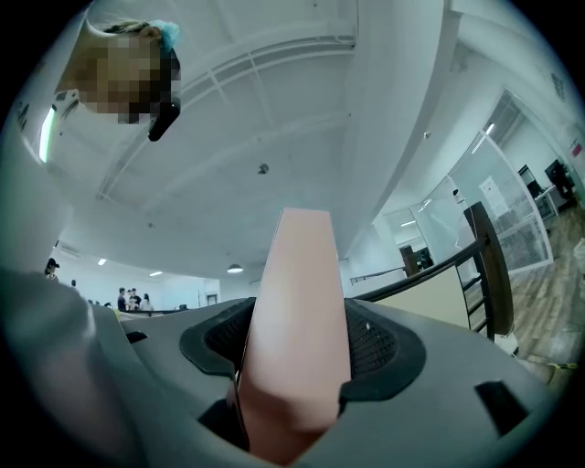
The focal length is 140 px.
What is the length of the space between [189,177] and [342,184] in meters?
3.68

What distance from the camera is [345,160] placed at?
2.79m

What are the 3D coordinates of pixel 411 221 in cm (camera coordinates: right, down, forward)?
(296.8, -29.2, 306.2)

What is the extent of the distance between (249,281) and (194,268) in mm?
3070

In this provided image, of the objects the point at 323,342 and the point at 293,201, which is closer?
the point at 323,342

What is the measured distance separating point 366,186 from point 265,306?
2.85m

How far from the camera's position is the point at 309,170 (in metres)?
2.98

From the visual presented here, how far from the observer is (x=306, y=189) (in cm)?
354.6

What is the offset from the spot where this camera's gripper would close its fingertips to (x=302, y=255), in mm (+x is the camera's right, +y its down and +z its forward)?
(9, -35, 0)

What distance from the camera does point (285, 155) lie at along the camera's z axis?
98.45 inches

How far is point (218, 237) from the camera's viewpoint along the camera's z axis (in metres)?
4.27

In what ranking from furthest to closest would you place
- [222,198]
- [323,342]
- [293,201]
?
[293,201], [222,198], [323,342]

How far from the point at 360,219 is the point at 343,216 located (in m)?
1.40

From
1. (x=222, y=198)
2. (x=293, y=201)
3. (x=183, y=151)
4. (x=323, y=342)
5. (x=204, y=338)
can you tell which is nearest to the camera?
(x=204, y=338)

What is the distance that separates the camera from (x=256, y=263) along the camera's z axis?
680.5cm

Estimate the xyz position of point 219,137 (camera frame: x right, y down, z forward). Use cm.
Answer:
(-131.8, -157.4, 182.7)

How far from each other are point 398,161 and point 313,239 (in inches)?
74.70

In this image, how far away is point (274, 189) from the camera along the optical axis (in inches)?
129.99

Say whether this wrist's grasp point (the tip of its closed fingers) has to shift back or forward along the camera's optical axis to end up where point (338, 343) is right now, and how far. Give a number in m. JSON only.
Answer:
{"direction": "back", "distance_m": 0.038}

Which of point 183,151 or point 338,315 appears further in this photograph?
point 183,151

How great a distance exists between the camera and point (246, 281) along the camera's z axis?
6392mm

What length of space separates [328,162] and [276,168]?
116.5cm

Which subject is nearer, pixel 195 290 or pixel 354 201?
pixel 354 201

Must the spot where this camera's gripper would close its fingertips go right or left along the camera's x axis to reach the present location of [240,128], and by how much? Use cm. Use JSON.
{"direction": "left", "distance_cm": 93.8}

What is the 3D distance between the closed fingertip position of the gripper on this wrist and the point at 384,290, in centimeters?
69.4

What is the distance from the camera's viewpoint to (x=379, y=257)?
326.3cm

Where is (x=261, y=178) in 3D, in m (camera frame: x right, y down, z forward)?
(-0.837, -1.200, 2.892)
